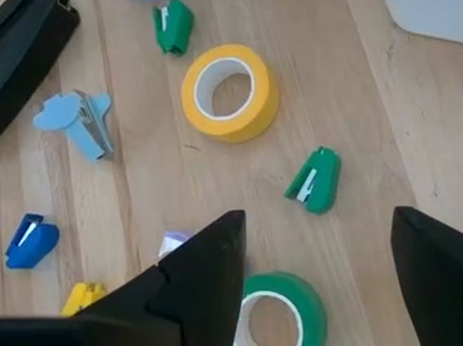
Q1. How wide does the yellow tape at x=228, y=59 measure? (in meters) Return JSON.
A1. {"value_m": 0.061}

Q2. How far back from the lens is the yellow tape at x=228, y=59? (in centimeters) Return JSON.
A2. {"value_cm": 29.1}

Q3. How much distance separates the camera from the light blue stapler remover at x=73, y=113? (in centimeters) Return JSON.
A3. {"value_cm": 30.0}

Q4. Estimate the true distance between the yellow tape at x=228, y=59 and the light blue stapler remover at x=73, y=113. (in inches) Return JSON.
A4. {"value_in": 4.4}

